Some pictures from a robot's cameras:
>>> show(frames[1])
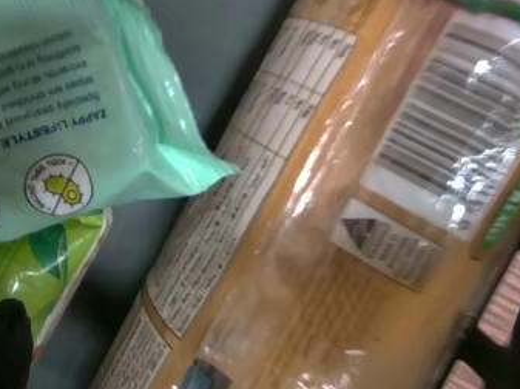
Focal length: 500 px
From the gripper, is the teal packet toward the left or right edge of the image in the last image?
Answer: left
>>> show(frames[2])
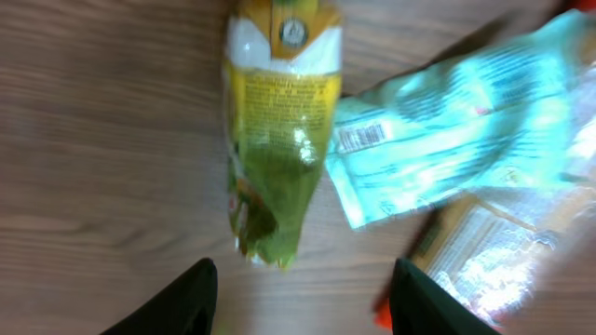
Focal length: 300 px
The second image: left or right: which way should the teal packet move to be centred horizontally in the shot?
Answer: left
